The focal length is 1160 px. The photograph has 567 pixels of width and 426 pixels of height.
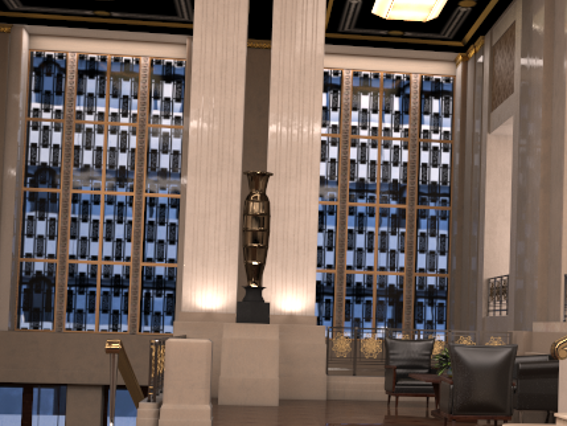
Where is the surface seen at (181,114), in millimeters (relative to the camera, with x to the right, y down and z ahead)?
(-1941, -1897, 23091)

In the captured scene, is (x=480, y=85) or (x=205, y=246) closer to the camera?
(x=205, y=246)

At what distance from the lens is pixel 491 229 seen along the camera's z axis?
20.4m

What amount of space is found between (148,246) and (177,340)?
12.8 m

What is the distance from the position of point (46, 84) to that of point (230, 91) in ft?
27.4

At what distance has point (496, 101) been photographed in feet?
66.3

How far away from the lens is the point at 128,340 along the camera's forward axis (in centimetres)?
2168

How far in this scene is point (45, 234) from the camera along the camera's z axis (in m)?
22.8

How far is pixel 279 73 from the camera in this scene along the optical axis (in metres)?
15.7

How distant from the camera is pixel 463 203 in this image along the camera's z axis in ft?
73.4

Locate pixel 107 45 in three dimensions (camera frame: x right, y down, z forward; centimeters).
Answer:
(-333, -320, 2314)

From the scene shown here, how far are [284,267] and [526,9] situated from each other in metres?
5.79

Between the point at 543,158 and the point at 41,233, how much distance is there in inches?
427

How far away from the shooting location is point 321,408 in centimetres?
1355

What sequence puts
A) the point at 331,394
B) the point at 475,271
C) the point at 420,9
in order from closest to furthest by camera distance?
1. the point at 331,394
2. the point at 420,9
3. the point at 475,271

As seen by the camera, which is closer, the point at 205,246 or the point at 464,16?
the point at 205,246

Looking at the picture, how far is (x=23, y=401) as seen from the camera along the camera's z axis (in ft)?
72.2

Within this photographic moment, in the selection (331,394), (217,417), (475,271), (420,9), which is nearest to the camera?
(217,417)

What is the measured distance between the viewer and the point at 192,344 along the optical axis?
10111mm

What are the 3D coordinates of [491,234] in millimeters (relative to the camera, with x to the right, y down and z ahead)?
(3671, 383, 20403)

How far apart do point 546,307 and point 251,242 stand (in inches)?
168

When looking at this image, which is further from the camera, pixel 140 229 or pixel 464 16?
pixel 140 229

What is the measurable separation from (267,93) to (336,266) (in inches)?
142
